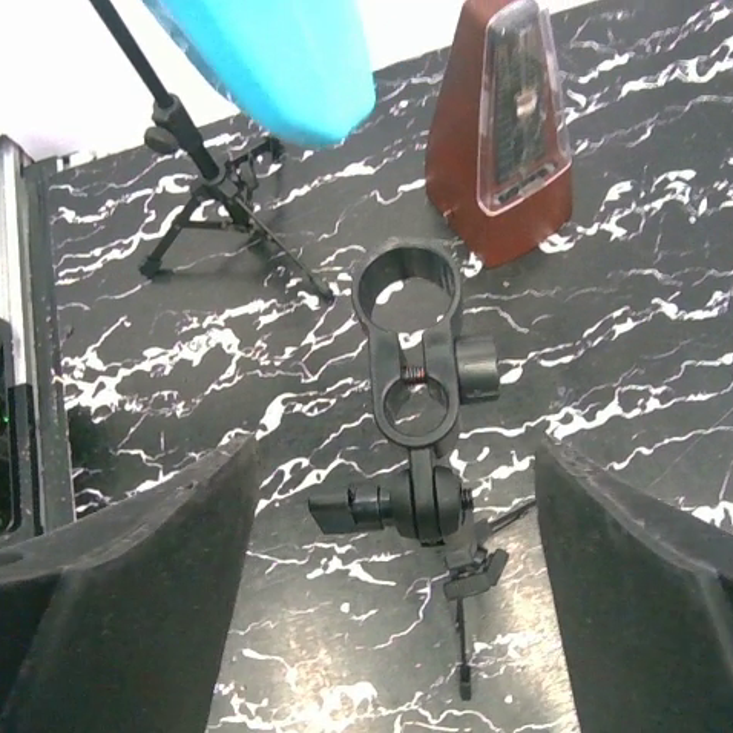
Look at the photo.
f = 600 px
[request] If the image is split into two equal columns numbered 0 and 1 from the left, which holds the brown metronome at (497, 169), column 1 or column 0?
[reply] Column 1.
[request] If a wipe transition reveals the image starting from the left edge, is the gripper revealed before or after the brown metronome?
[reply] Before.
